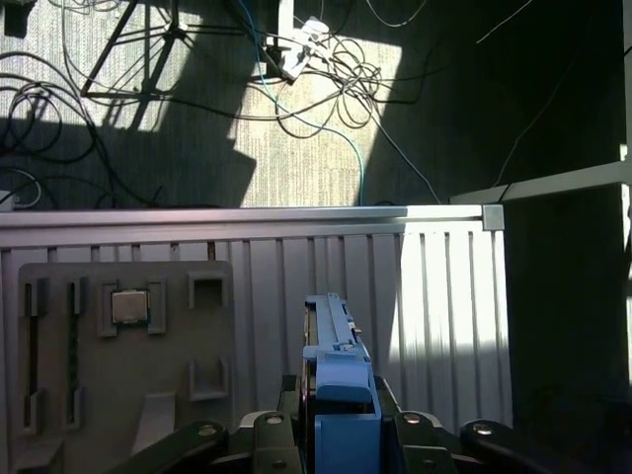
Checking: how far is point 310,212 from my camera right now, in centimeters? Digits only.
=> 48.4
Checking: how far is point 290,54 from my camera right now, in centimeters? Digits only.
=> 135.9
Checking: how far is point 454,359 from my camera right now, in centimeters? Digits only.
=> 54.3
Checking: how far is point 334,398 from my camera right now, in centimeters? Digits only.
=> 11.8
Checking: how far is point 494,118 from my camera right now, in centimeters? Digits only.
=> 163.4
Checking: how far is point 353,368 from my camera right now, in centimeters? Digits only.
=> 12.6
